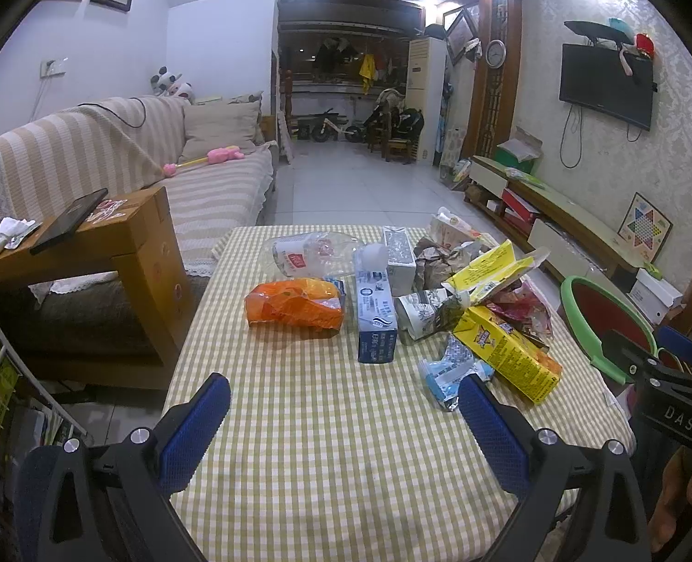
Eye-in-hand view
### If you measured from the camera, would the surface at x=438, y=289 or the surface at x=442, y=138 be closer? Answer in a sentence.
The surface at x=438, y=289 is nearer the lens.

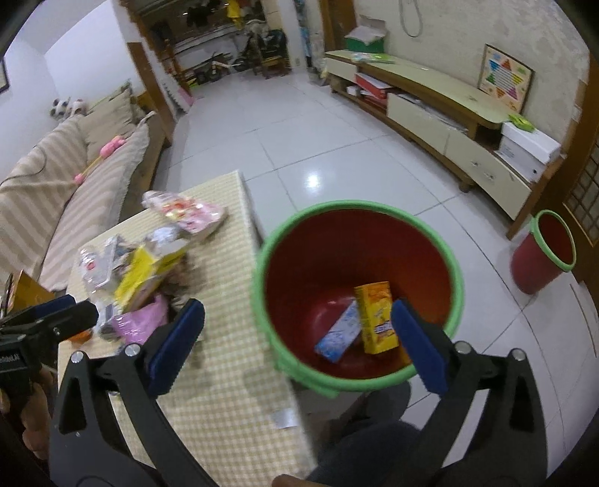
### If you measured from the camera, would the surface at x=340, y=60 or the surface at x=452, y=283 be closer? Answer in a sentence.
The surface at x=452, y=283 is nearer the lens.

